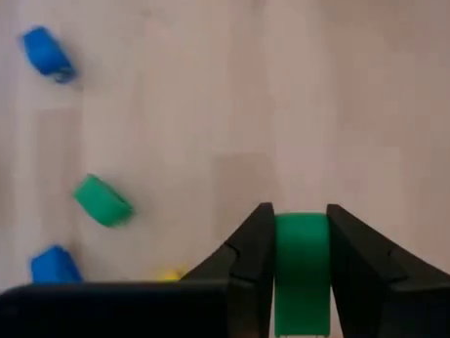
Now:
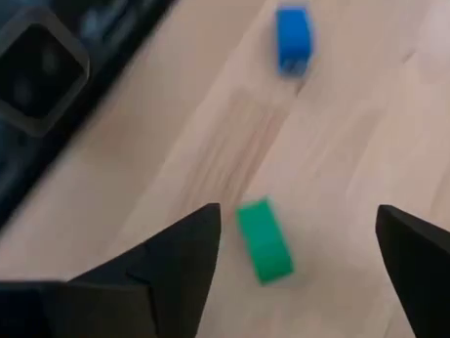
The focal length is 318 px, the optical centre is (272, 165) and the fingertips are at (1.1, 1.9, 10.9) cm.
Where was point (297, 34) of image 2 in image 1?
[47, 50]
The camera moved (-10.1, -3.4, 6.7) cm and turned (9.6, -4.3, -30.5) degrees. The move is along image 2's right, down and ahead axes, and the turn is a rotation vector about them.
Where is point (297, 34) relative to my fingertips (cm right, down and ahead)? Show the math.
In image 1: (47, 50)
Lens distortion: small
Without the rotation = (47, 50) rotated by (-9.6, 4.3, 30.5) degrees = (159, 28)
Shift in x = 159 - 297 = -138 px
Pixels from centre = 159 - 272 = -113 px
Depth = (focal length * move right - pixels from centre * move ahead) / shift = (318 * (-10.1) - (-113) * 6.7) / (-138) = (-3211.8 - (-757.1)) / (-138) = -2454.7 / (-138) = 17.8 cm
Right of the camera = (x - centre x) * depth / focal length = (297 - 272) * 17.8 / 318 = 1.4 cm
Down from the camera = (y - centre y) * depth / focal length = (34 - 165) * 17.8 / 318 = -7.3 cm
Offset = (right, down, depth) - fingertips = (1.4, -7.3, 17.8) - (1.1, 1.9, 10.9) = (0.3, -9.2, 6.9) cm
Between the fingers? no
